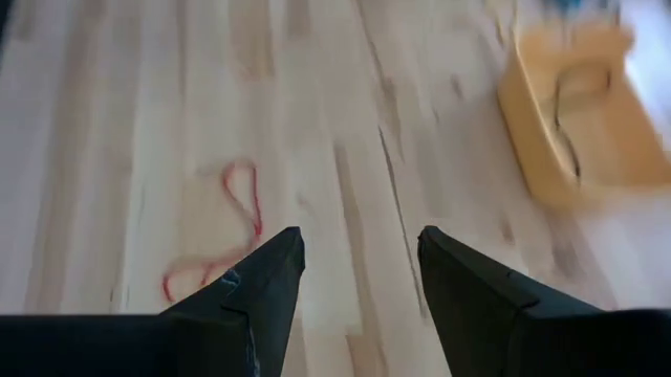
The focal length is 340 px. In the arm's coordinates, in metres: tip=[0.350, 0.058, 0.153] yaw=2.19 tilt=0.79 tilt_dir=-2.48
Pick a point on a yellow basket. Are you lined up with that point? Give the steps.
Yellow basket: pixel (585, 139)
Spot straight below the gripper: (358, 300)
Error right in the picture ≈ 0.206 m
Error up in the picture ≈ 0.133 m
Picture right, in the arm's axes = (cos(yaw), sin(yaw)) = (cos(2.19), sin(2.19)) = (-0.580, 0.814)
Picture up, in the arm's axes = (-sin(yaw), cos(yaw)) = (-0.814, -0.580)
Move = error right × picture right + error up × picture up = 0.206 × (-0.580, 0.814) + 0.133 × (-0.814, -0.580) = (-0.228, 0.091) m
Goal = tip + move = (0.350, 0.058) + (-0.228, 0.091) = (0.122, 0.149) m
Length of the move = √((-0.228)² + 0.091²) = 0.245 m
Lined up (within 0.02 m)? 0.245 ≥ 0.02, so no
